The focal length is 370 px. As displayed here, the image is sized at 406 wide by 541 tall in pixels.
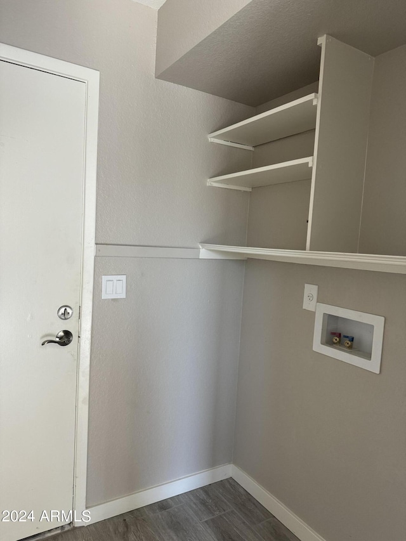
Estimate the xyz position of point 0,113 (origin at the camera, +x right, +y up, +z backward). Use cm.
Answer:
(-83, 64, -150)

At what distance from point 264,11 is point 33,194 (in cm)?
115

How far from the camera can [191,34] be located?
1.54 metres

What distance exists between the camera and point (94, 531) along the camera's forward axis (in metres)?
1.80

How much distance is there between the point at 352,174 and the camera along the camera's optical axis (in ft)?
4.92

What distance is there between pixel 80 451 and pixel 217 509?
0.82 metres

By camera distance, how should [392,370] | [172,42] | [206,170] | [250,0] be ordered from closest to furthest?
[250,0], [392,370], [172,42], [206,170]

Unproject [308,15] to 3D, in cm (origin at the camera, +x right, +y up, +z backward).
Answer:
(36, 88, -127)

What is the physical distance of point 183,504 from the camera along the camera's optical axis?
80.0 inches

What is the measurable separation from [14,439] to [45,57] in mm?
1674

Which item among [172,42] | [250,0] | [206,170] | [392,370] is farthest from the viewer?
[206,170]

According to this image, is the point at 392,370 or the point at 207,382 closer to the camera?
the point at 392,370

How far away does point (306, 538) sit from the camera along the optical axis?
177 cm

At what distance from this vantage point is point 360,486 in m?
1.54

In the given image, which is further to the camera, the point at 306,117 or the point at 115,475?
the point at 115,475

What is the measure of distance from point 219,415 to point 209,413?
0.08m

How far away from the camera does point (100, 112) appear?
1.71m

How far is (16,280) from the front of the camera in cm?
160

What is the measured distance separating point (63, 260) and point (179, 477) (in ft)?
4.65

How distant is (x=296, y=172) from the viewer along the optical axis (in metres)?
1.70

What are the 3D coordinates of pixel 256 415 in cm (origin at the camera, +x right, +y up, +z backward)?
(31, -85, -214)

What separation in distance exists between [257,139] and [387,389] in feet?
4.70
